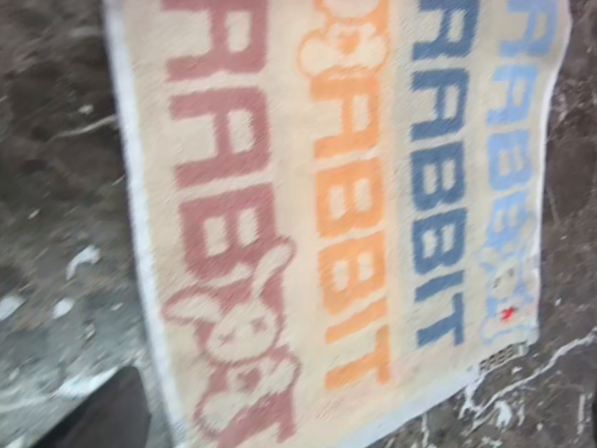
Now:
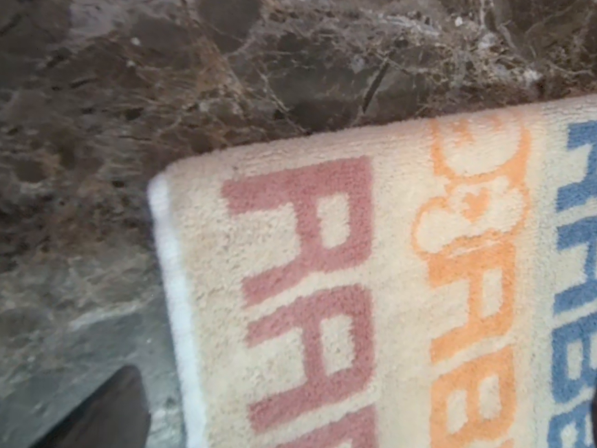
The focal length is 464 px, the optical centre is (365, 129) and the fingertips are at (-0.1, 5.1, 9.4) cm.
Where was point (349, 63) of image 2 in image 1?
out of view
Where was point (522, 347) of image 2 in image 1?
[387, 160]
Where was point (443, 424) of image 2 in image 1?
[327, 210]
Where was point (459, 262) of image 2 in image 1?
[335, 85]
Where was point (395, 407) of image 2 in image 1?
[288, 188]
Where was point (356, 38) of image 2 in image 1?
out of view
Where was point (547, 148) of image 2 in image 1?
[402, 7]
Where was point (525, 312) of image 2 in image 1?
[388, 133]
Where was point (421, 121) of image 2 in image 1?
out of view
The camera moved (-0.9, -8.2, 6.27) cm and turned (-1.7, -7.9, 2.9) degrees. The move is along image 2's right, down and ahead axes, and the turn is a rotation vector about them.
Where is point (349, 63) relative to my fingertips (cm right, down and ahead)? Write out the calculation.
Same point in image 1: out of view, so can't triangulate
Depth by eye ≈ 14.6 cm
Right of the camera ≈ -0.5 cm
Down from the camera ≈ -1.9 cm
Offset = (right, down, depth) - fingertips = (-0.5, -1.9, 14.6) - (-0.1, 5.1, 9.4) = (-0.4, -7.0, 5.2) cm
Between the fingers? no
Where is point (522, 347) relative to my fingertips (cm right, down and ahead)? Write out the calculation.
Same point in image 1: (387, 160)
Lens distortion: small
Without the rotation = (387, 160) rotated by (1.7, 7.9, -2.9) degrees = (453, 144)
Disparity in y = 144 - 347 = -203 px
Pixels from centre = 144 - 129 = 15 px
Depth = (focal length × move down - pixels from centre × move ahead) / disparity = (464 × (-8.2) - 15 × 6.27) / (-203) = (-3804.8 - 94.05) / (-203) = -3898.85 / (-203) = 19.2 cm
Right of the camera ≈ 6.5 cm
Down from the camera ≈ 8.4 cm
Offset = (right, down, depth) - fingertips = (6.5, 8.4, 19.2) - (-0.1, 5.1, 9.4) = (6.6, 3.3, 9.8) cm
Between the fingers? no
